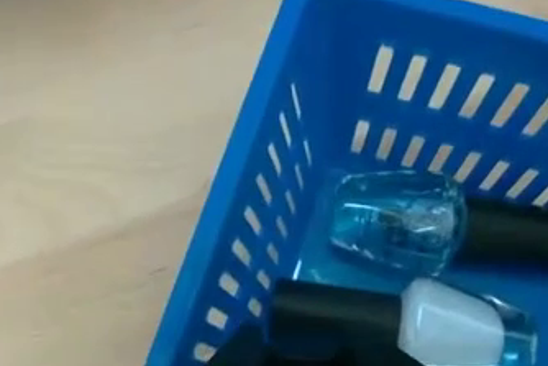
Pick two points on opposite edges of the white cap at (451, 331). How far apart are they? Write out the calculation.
Physical size ≈ 2.8 cm
Opposite edges: (401, 297), (499, 363)
Size in pixels = √((499 − 401)² + (363 − 297)²) = 118 px
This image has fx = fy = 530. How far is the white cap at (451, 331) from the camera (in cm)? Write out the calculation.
Depth = focal length × physical size ÷ size in pixels = 530 × 2.8 ÷ 118 = 12.6 cm
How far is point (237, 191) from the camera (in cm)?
10.1
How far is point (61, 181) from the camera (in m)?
0.158
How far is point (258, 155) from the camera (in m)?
0.105
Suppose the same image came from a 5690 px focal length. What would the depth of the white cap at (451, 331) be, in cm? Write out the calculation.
Depth = focal length × physical size ÷ size in pixels = 5690 × 2.8 ÷ 118 = 135.0 cm
